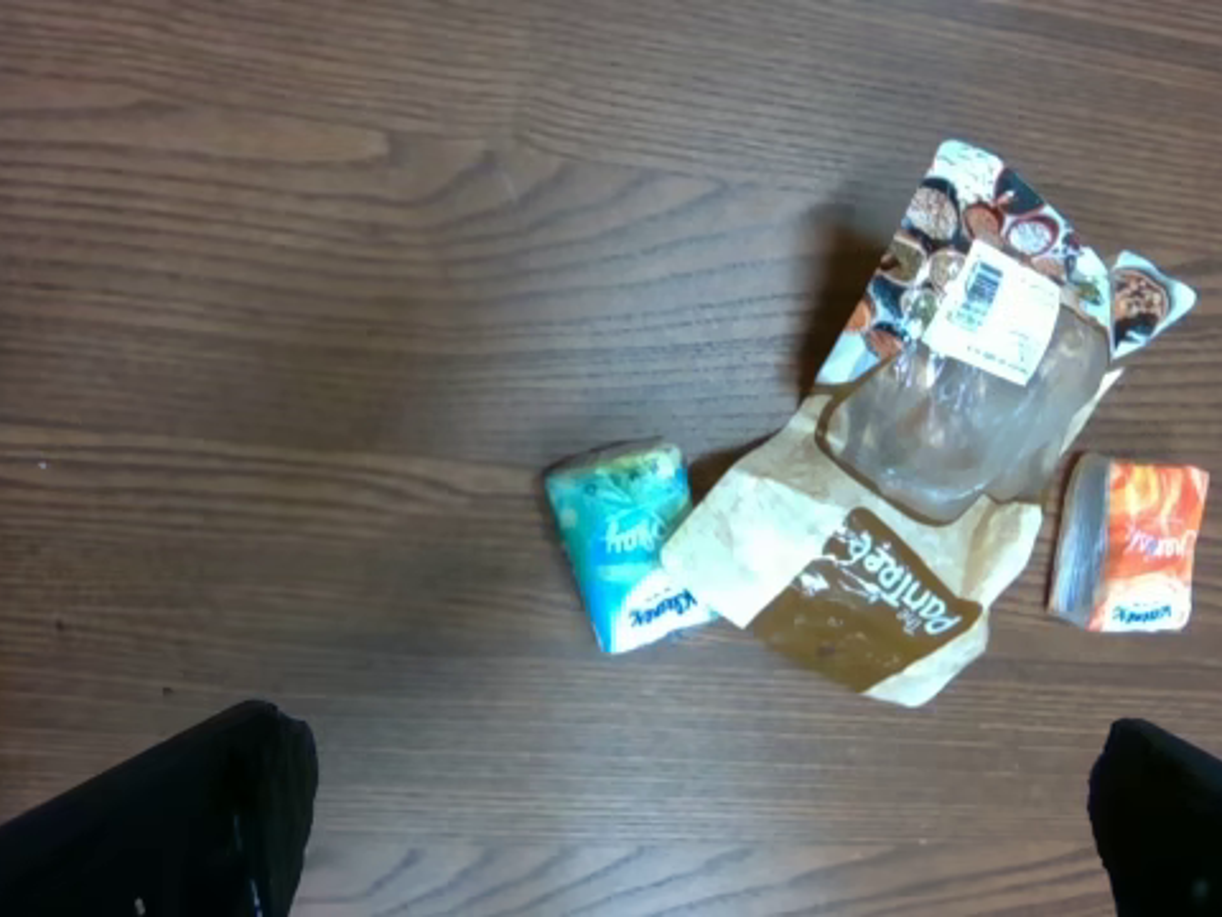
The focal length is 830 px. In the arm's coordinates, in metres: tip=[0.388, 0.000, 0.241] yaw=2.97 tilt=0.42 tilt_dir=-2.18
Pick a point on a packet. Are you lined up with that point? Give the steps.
Packet: at (617, 487)
Spot straight below the gripper: (584, 508)
Error right in the picture ≈ 0.012 m
Error up in the picture ≈ 0.007 m
Picture right, in the arm's axes = (cos(yaw), sin(yaw)) = (cos(2.97), sin(2.97)) = (-0.985, 0.171)
Picture up, in the arm's axes = (-sin(yaw), cos(yaw)) = (-0.171, -0.985)
Move = error right × picture right + error up × picture up = 0.012 × (-0.985, 0.171) + 0.007 × (-0.171, -0.985) = (-0.013, -0.005) m
Target = tip + move = (0.388, 0.000) + (-0.013, -0.005) = (0.375, -0.005) m
Length of the move = √((-0.013)² + (-0.005)²) = 0.014 m
Lined up (within 0.02 m)? 0.014 < 0.02, so yes
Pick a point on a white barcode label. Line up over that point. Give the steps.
White barcode label: at (989, 329)
Spot straight below the gripper: (584, 508)
Error right in the picture ≈ 0.142 m
Error up in the picture ≈ 0.066 m
Picture right, in the arm's axes = (cos(yaw), sin(yaw)) = (cos(2.97), sin(2.97)) = (-0.985, 0.171)
Picture up, in the arm's axes = (-sin(yaw), cos(yaw)) = (-0.171, -0.985)
Move = error right × picture right + error up × picture up = 0.142 × (-0.985, 0.171) + 0.066 × (-0.171, -0.985) = (-0.151, -0.041) m
Target = tip + move = (0.388, 0.000) + (-0.151, -0.041) = (0.237, -0.041) m
Length of the move = √((-0.151)² + (-0.041)²) = 0.156 m
Lined up before the move (within 0.02 m)? 0.156 ≥ 0.02, so no
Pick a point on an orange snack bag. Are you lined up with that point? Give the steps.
Orange snack bag: at (1131, 520)
Spot straight below the gripper: (584, 508)
Error right in the picture ≈ 0.230 m
Error up in the picture ≈ -0.009 m
Picture right, in the arm's axes = (cos(yaw), sin(yaw)) = (cos(2.97), sin(2.97)) = (-0.985, 0.171)
Picture up, in the arm's axes = (-sin(yaw), cos(yaw)) = (-0.171, -0.985)
Move = error right × picture right + error up × picture up = 0.230 × (-0.985, 0.171) + (-0.009) × (-0.171, -0.985) = (-0.225, 0.048) m
Target = tip + move = (0.388, 0.000) + (-0.225, 0.048) = (0.163, 0.048) m
Length of the move = √((-0.225)² + 0.048²) = 0.230 m
Lined up (within 0.02 m)? 0.230 ≥ 0.02, so no
